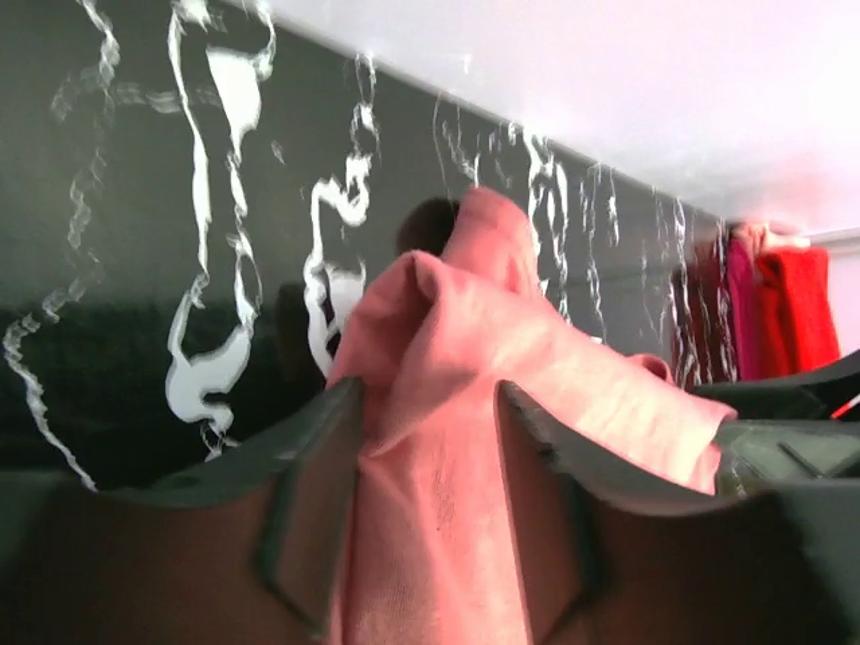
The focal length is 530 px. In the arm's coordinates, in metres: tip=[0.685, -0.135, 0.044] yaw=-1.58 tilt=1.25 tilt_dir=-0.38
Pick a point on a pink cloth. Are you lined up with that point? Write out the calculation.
Pink cloth: pixel (449, 325)
Going straight down, the gripper lands at: (425, 395)
Offset right in the picture ≈ -0.010 m, after correcting for the viewing angle (in raw pixels, the point is right of the landing spot)
Offset up in the picture ≈ 0.016 m
Picture right, in the arm's axes = (cos(yaw), sin(yaw)) = (cos(-1.58), sin(-1.58)) = (-0.009, -1.000)
Picture up, in the arm's axes = (-sin(yaw), cos(yaw)) = (1.000, -0.009)
Move = offset right · picture right + offset up · picture up = -0.010 · (-0.009, -1.000) + 0.016 · (1.000, -0.009) = (0.016, 0.010) m
Target = tip + move = (0.685, -0.135) + (0.016, 0.010) = (0.701, -0.125) m
Distance to move = √(0.016² + 0.010²) = 0.019 m
Lined up (within 0.02 m)? 0.019 < 0.02, so yes
